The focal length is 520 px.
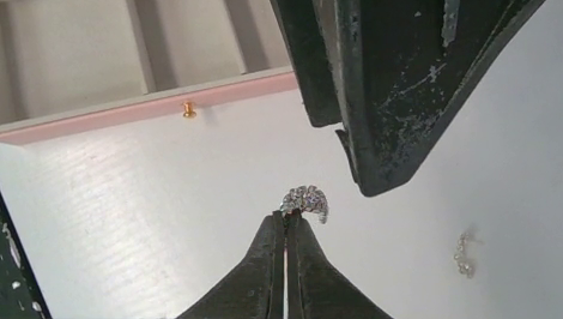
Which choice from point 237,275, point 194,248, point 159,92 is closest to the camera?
point 237,275

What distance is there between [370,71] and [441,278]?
0.214 metres

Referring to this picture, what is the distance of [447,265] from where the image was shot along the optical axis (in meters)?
0.286

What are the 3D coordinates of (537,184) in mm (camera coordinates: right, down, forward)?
(144, 14, 286)

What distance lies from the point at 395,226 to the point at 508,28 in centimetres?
19.6

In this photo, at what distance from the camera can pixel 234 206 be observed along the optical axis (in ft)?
0.977

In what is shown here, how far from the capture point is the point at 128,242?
0.301m

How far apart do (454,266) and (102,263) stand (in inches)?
7.95

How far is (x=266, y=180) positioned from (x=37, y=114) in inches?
5.51

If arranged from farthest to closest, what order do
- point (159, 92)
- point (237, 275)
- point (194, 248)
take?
point (194, 248)
point (159, 92)
point (237, 275)

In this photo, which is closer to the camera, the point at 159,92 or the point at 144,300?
the point at 159,92

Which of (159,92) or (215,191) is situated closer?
(159,92)

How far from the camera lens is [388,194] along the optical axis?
292mm

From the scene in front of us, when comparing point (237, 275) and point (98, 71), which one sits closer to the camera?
point (237, 275)

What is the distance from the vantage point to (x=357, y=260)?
0.290m

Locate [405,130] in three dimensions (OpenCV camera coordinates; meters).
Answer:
(0.028, -0.007, 0.115)

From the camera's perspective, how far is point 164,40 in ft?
0.992

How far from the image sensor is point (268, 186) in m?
0.297

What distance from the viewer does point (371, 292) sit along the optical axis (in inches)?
11.36

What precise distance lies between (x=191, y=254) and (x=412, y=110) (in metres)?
0.212

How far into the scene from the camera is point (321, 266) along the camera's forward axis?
104mm

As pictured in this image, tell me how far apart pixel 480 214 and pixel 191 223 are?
6.49 inches

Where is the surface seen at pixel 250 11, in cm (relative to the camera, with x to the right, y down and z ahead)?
(-1.7, -8.5, 30.0)
